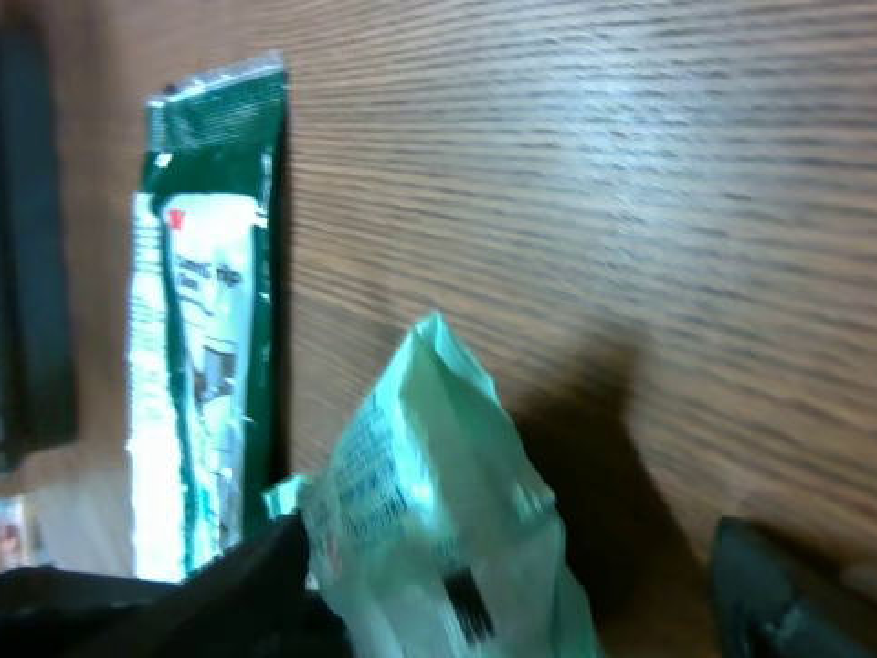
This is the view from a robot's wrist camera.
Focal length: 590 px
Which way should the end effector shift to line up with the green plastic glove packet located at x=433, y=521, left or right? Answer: The answer is left.
